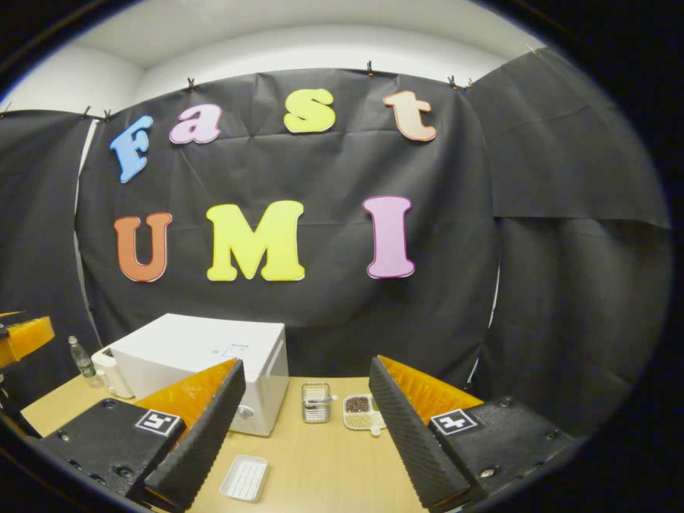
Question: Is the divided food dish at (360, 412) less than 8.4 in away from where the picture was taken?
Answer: no

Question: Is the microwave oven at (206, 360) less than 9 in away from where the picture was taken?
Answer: no

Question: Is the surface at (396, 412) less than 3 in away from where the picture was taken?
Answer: no

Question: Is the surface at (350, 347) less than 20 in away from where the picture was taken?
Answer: no

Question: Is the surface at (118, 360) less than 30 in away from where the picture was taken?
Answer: yes

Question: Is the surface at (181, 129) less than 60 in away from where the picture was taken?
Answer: yes

